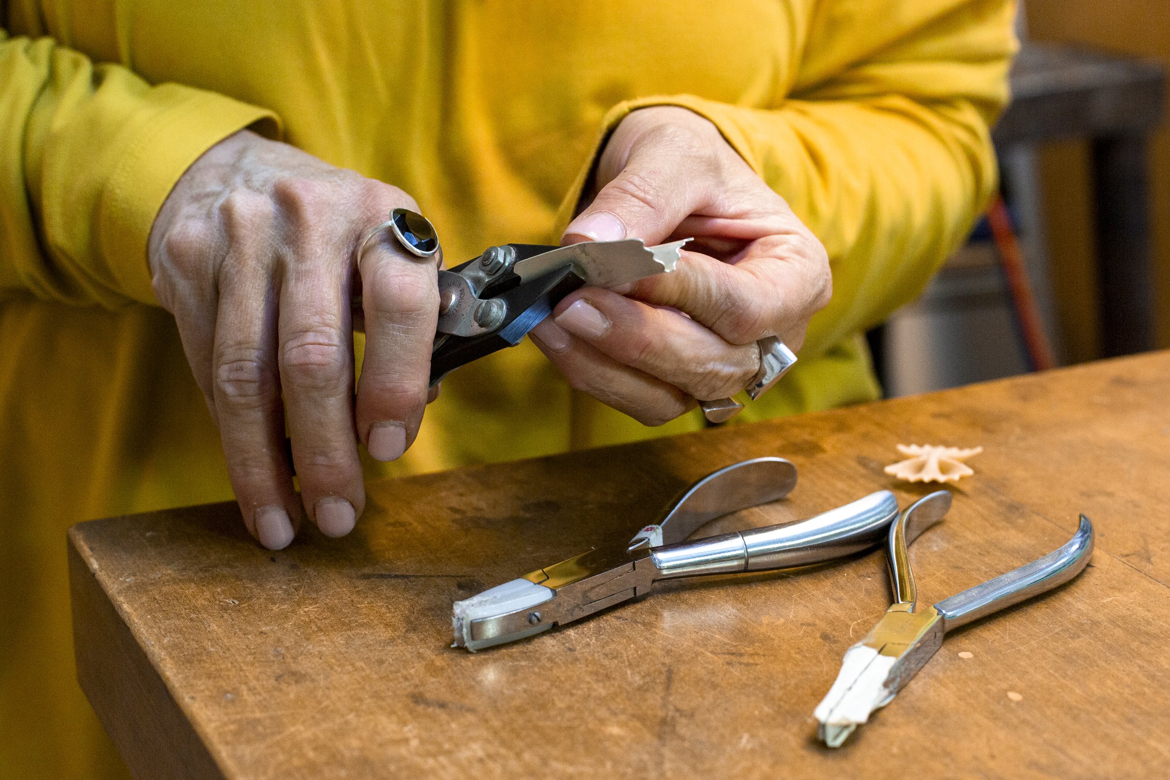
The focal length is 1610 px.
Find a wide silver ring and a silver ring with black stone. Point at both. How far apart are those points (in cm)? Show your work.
Wide silver ring: at (758, 382), depth ≈ 43.4 cm
Silver ring with black stone: at (406, 237), depth ≈ 38.3 cm
Difference in the image plane ≈ 9.5 cm
Depth difference = 43.4 - 38.3 = 5.1 cm
Total distance = √(difference in the image plane² + depth difference²) = √(9.5² + 5.1²) = 10.8 cm
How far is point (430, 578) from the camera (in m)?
0.392
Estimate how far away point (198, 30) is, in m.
0.450
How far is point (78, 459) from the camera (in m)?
0.491
